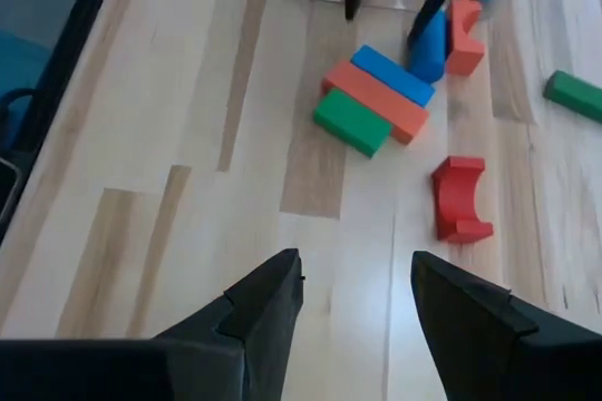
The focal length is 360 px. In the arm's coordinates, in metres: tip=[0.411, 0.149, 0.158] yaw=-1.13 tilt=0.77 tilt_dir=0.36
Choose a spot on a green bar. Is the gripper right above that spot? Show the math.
Green bar: pixel (569, 90)
Spot straight below the gripper: (321, 315)
Offset right in the picture ≈ 0.223 m
Offset up in the picture ≈ 0.197 m
Picture right, in the arm's axes = (cos(yaw), sin(yaw)) = (cos(-1.13), sin(-1.13)) = (0.427, -0.904)
Picture up, in the arm's axes = (-sin(yaw), cos(yaw)) = (0.904, 0.427)
Move = offset right × picture right + offset up × picture up = 0.223 × (0.427, -0.904) + 0.197 × (0.904, 0.427) = (0.273, -0.117) m
Goal = tip + move = (0.411, 0.149) + (0.273, -0.117) = (0.684, 0.032) m
Length of the move = √(0.273² + (-0.117)²) = 0.297 m
Lined up (within 0.02 m)? 0.297 ≥ 0.02, so no
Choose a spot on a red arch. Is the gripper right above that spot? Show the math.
Red arch: pixel (463, 228)
Spot straight below the gripper: (321, 315)
Offset right in the picture ≈ 0.098 m
Offset up in the picture ≈ 0.057 m
Picture right, in the arm's axes = (cos(yaw), sin(yaw)) = (cos(-1.13), sin(-1.13)) = (0.427, -0.904)
Picture up, in the arm's axes = (-sin(yaw), cos(yaw)) = (0.904, 0.427)
Move = offset right × picture right + offset up × picture up = 0.098 × (0.427, -0.904) + 0.057 × (0.904, 0.427) = (0.093, -0.064) m
Goal = tip + move = (0.411, 0.149) + (0.093, -0.064) = (0.504, 0.085) m
Length of the move = √(0.093² + (-0.064)²) = 0.113 m
Lined up (within 0.02 m)? 0.113 ≥ 0.02, so no
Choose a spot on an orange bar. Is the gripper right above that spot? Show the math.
Orange bar: pixel (353, 81)
Spot straight below the gripper: (321, 315)
Offset right in the picture ≈ 0.025 m
Offset up in the picture ≈ 0.186 m
Picture right, in the arm's axes = (cos(yaw), sin(yaw)) = (cos(-1.13), sin(-1.13)) = (0.427, -0.904)
Picture up, in the arm's axes = (-sin(yaw), cos(yaw)) = (0.904, 0.427)
Move = offset right × picture right + offset up × picture up = 0.025 × (0.427, -0.904) + 0.186 × (0.904, 0.427) = (0.179, 0.057) m
Goal = tip + move = (0.411, 0.149) + (0.179, 0.057) = (0.590, 0.206) m
Length of the move = √(0.179² + 0.057²) = 0.188 m
Lined up (within 0.02 m)? 0.188 ≥ 0.02, so no
